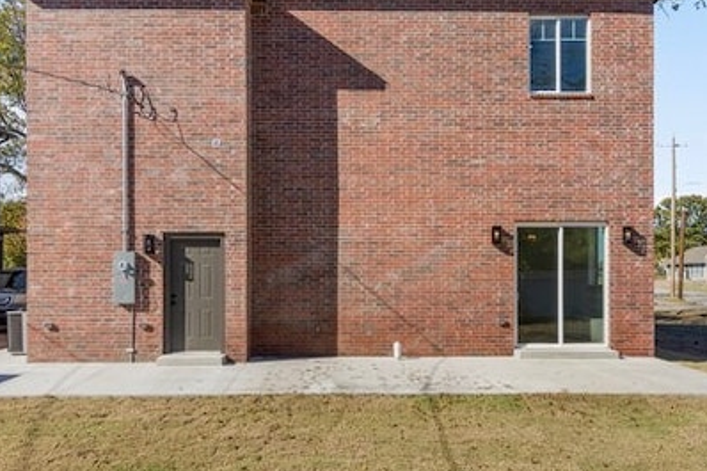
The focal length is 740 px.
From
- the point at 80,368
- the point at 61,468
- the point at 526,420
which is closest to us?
the point at 61,468

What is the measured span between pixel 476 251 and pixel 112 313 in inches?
243

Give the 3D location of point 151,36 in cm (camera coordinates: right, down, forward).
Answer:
(-332, -327, 1188)

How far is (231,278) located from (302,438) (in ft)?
15.7

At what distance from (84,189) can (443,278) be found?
6.18 metres

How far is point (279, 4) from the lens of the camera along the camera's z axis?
12.7 metres

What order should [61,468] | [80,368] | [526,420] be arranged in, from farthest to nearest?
[80,368]
[526,420]
[61,468]

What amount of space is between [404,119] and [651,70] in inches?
176

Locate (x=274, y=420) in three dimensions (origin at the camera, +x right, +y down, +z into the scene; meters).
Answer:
(-0.88, 2.03, 8.33)

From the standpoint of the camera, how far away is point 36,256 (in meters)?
11.9

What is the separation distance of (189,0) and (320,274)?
201 inches

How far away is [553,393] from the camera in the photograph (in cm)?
987

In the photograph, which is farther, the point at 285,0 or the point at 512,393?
the point at 285,0

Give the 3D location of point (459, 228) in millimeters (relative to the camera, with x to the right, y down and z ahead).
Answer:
(1837, -133, 12845)

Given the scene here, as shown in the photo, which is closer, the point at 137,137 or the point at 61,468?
the point at 61,468

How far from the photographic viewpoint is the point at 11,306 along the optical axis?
730 inches

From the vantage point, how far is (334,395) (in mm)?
9609

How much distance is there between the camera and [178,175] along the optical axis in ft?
39.2

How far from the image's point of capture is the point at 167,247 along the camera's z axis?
475 inches

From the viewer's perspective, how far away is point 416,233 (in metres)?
12.8

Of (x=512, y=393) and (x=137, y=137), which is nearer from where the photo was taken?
(x=512, y=393)

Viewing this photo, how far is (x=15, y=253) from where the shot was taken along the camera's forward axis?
3877 centimetres

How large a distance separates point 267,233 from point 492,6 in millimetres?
5644
